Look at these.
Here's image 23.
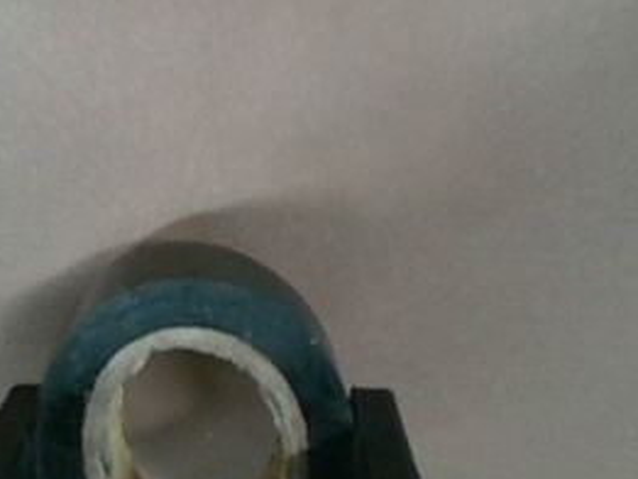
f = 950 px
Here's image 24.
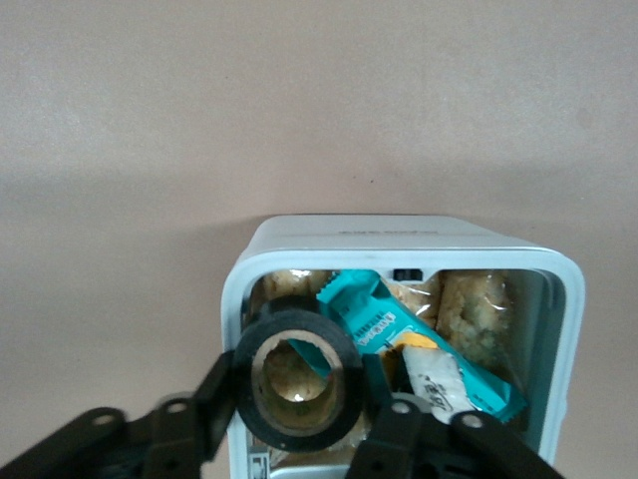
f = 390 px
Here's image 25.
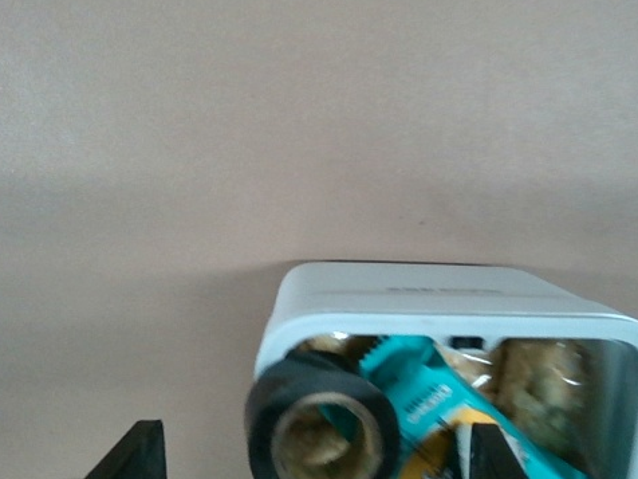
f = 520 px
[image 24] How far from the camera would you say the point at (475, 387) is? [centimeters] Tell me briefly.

Close to 18.0 cm.

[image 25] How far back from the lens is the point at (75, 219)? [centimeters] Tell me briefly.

It's 28.4 cm away.

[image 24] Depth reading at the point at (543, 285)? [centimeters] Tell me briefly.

The depth is 16.9 cm.

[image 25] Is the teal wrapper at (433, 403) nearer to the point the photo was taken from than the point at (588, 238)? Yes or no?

Yes

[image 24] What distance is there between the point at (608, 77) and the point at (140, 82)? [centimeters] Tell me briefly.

Best guess: 30.2 cm.

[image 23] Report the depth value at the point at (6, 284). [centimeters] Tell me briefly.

16.4 cm.

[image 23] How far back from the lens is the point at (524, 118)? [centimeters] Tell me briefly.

16.7 cm.

